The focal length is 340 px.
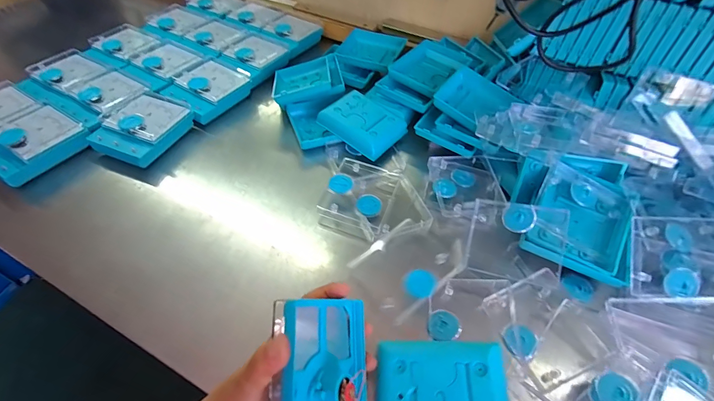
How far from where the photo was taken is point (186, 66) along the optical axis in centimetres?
58.0

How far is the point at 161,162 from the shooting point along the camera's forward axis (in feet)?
1.675

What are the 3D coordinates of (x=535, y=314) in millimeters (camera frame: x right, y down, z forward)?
(206, 132, 396)

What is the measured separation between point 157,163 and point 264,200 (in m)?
0.186

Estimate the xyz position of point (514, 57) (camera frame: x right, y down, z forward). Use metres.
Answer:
(0.250, -0.228, 0.544)

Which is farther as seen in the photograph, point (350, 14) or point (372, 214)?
point (350, 14)

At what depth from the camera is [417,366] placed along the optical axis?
30.1 cm

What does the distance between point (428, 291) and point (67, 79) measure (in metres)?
0.648

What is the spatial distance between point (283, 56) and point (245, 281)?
0.436 metres

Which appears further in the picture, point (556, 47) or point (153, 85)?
point (153, 85)

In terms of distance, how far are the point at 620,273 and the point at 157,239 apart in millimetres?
535

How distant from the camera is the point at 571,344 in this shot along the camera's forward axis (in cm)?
36.7

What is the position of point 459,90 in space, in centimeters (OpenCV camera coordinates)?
(15.5, -16.8, 51.9)

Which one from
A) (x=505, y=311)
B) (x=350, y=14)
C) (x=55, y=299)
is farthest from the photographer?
(x=55, y=299)

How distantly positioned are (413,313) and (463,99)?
0.327 m

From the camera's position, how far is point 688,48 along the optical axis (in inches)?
17.31

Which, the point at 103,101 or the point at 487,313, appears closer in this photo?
the point at 487,313

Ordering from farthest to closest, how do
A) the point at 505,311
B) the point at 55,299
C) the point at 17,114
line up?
the point at 55,299 → the point at 17,114 → the point at 505,311

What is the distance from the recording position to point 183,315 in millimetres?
388

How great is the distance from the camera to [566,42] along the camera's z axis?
398mm

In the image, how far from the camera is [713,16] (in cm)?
41.4

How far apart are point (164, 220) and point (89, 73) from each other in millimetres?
329

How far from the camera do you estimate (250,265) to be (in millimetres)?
396
